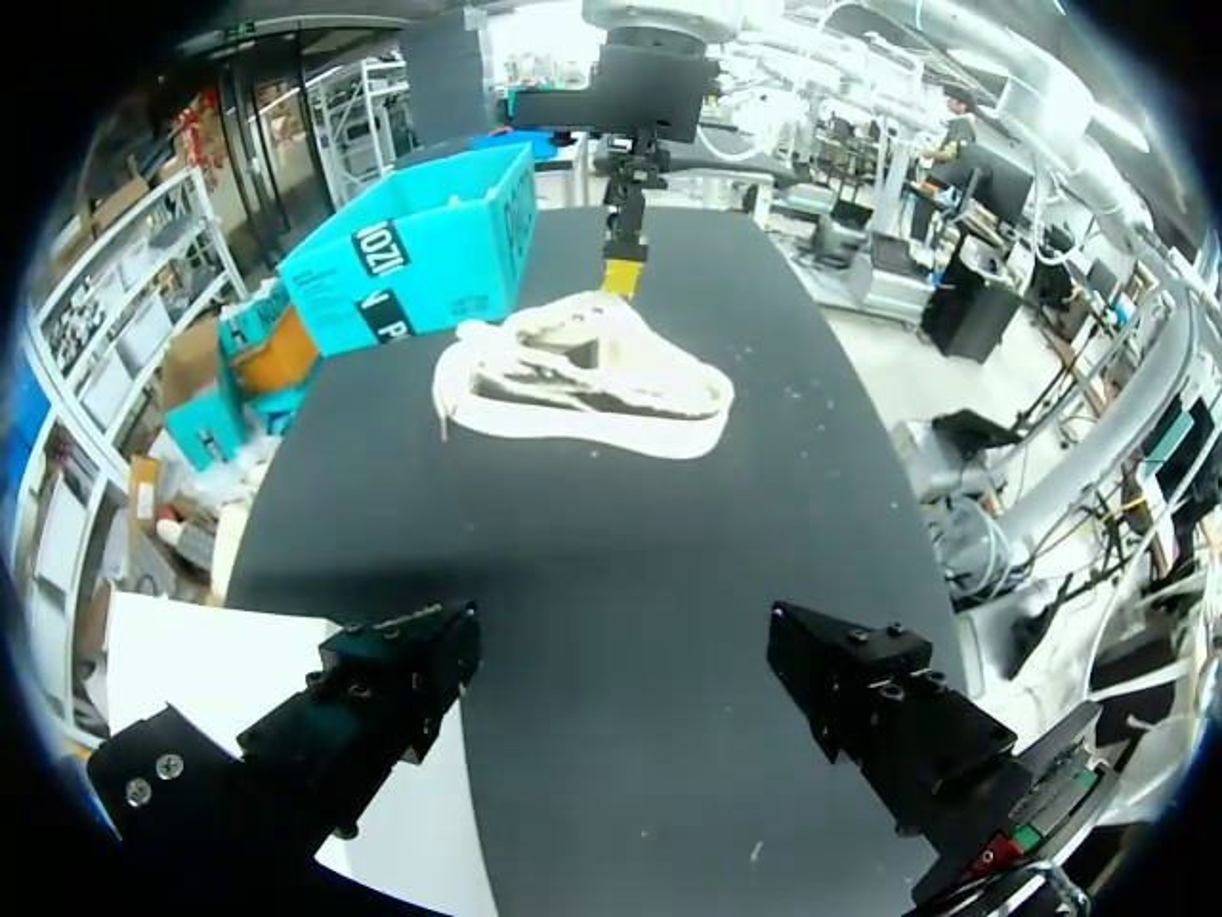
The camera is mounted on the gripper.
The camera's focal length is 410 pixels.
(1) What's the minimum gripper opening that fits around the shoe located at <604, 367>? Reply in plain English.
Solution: Probably around 12.3 centimeters.
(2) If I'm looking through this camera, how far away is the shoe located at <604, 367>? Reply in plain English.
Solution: It's roughly 32.7 centimeters from the lens.
